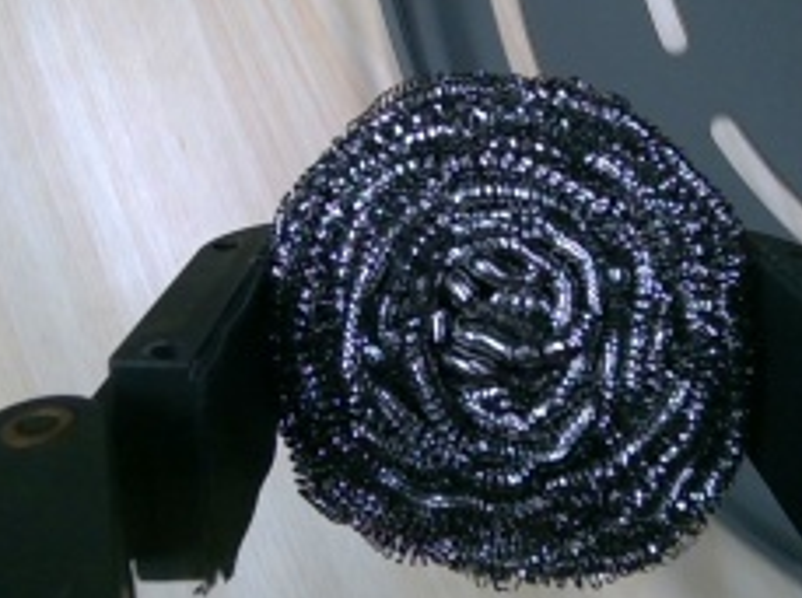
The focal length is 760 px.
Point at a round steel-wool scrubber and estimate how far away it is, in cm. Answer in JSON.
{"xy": [506, 257], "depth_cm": 8.1}
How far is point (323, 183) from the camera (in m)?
0.085
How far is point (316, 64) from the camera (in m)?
0.210
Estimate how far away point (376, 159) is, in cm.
8.4
